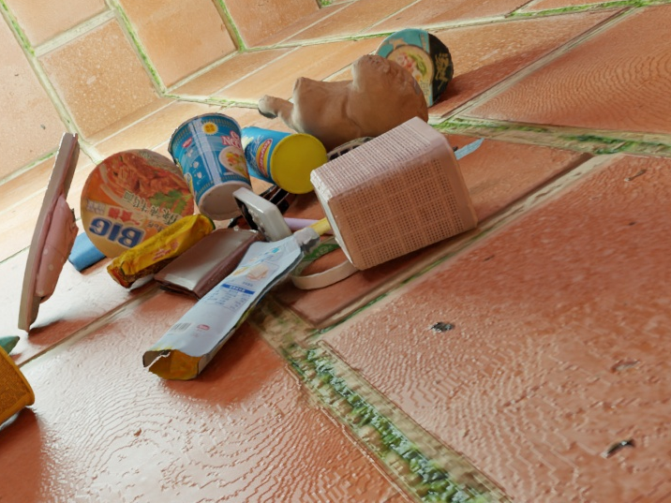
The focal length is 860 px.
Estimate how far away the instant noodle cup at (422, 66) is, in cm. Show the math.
Edges: (389, 35), (445, 90)
Actual size ~ 11.0 cm
Size in pixels = sqrt((445 - 389)**2 + (90 - 35)**2) = 78 px
Distance = focal length * actual size / size in pixels = 860 * 11.0 / 78 = 121.3 cm
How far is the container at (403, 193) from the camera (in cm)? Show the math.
Edges: (327, 219), (459, 166)
Actual size ~ 12.4 cm
Size in pixels = sqrt((459 - 327)**2 + (219 - 166)**2) = 142 px
Distance = focal length * actual size / size in pixels = 860 * 12.4 / 142 = 75.1 cm
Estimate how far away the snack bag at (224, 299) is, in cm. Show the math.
Edges: (321, 219), (167, 378)
Actual size ~ 20.4 cm
Size in pixels = sqrt((321 - 167)**2 + (378 - 219)**2) = 221 px
Distance = focal length * actual size / size in pixels = 860 * 20.4 / 221 = 79.4 cm
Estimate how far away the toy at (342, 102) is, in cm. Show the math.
Edges: (264, 115), (408, 70)
Actual size ~ 18.5 cm
Size in pixels = sqrt((408 - 264)**2 + (115 - 70)**2) = 151 px
Distance = focal length * actual size / size in pixels = 860 * 18.5 / 151 = 105.4 cm
